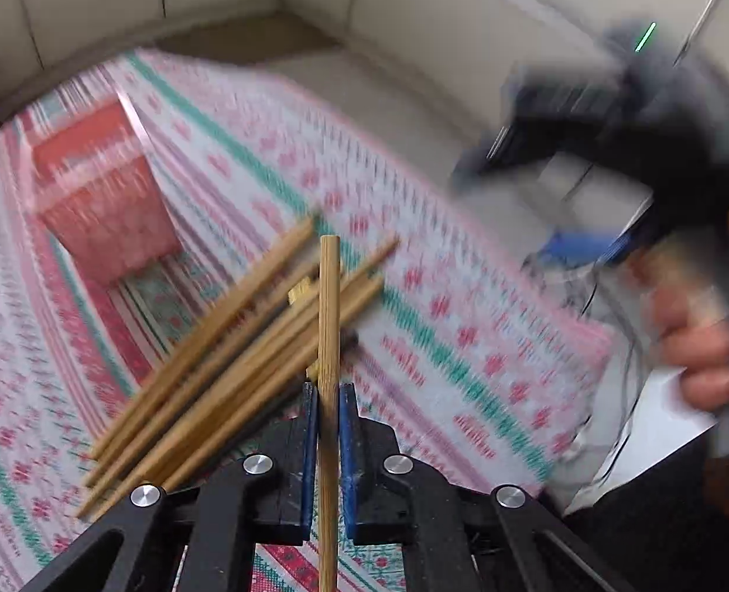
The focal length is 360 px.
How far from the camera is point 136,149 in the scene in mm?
142

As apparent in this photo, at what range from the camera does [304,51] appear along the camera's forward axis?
836 mm

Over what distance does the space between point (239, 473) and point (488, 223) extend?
2.230ft

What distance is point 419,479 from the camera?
72mm

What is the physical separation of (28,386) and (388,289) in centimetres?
26.3

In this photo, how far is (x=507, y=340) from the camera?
250 millimetres

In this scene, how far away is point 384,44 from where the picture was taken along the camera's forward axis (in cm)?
79.7

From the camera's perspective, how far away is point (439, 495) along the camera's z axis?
66mm

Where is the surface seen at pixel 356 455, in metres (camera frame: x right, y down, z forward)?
(-0.001, 0.039, 0.082)

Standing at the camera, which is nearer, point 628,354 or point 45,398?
point 45,398

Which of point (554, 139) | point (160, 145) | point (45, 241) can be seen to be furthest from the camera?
point (160, 145)

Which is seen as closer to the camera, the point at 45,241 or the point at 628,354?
the point at 45,241

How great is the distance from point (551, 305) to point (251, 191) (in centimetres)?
25.8

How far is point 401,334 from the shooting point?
234mm

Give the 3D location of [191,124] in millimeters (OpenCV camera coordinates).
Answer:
(-158, -163, 282)

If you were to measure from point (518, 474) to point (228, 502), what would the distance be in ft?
0.700

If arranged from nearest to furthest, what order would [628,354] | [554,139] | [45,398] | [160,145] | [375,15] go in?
[554,139] < [45,398] < [160,145] < [628,354] < [375,15]

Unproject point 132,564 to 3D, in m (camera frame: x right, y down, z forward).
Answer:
(-0.038, 0.046, 0.039)

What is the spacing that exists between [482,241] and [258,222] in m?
0.178

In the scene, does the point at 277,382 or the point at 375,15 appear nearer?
the point at 277,382

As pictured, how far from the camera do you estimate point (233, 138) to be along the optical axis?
0.282m

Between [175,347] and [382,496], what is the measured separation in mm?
174

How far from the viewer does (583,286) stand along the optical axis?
646mm
